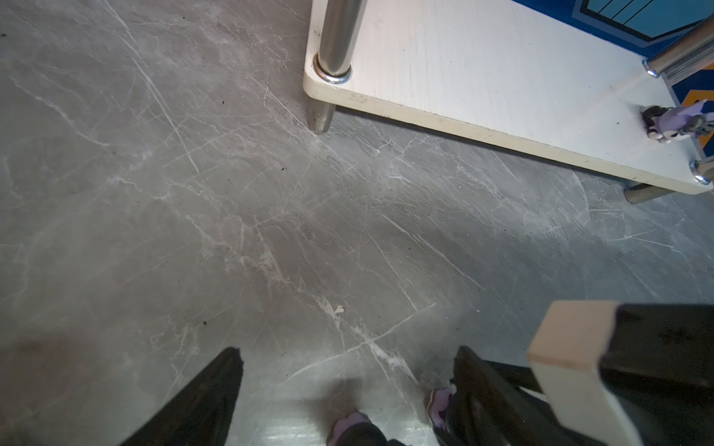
**From the wrist cam's point of view, where is the chrome leg seen at [321, 110] relative to the gripper's aim, horizontally and vertically, in inches?**
1.0 in left; 2.7 in up

**How far to go forward till I'm level with the chrome leg seen at [321, 110], in inches?**
7.1 in

